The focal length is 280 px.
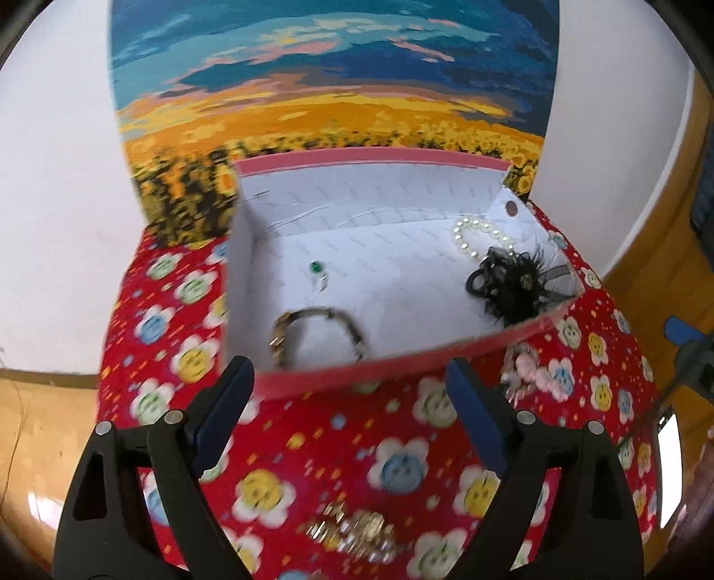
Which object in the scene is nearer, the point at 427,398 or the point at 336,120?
the point at 427,398

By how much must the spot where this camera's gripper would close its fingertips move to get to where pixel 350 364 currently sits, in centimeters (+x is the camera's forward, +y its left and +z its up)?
(0.9, -0.1, -0.6)

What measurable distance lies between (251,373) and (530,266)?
227mm

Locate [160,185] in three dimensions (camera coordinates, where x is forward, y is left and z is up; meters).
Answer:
(0.217, 0.189, 0.101)

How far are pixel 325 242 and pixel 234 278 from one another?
10.9cm

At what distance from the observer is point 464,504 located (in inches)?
4.88

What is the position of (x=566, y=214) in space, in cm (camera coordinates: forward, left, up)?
(44.0, -47.0, 15.2)

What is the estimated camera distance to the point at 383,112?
22.6 centimetres

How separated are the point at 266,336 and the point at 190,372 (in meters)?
0.07

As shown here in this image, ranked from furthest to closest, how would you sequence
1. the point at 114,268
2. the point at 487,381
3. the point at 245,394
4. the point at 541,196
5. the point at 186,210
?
the point at 541,196
the point at 114,268
the point at 186,210
the point at 487,381
the point at 245,394

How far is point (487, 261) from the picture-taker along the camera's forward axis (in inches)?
8.99

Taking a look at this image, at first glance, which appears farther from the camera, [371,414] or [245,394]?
[371,414]

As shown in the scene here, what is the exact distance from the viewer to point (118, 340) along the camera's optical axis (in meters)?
0.18

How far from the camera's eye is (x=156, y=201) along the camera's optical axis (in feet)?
0.74

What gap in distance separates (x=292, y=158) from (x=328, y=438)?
0.21m

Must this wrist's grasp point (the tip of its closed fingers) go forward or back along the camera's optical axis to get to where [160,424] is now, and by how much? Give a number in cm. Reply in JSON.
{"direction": "back", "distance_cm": 7.1}

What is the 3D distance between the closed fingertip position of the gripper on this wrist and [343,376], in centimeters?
3.0

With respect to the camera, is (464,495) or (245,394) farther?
(464,495)

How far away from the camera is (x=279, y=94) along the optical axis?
19.5 cm

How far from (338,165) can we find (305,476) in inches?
9.50

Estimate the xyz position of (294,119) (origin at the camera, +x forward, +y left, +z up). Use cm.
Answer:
(21.4, 4.9, 15.0)

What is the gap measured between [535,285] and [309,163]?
219 millimetres

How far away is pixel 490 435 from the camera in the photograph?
0.219ft

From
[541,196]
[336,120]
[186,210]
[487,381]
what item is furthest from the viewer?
[541,196]

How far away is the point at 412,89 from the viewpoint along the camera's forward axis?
0.21 metres

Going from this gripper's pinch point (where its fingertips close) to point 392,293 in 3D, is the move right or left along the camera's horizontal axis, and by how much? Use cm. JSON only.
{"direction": "right", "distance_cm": 3.7}

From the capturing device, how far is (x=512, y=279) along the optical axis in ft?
0.65
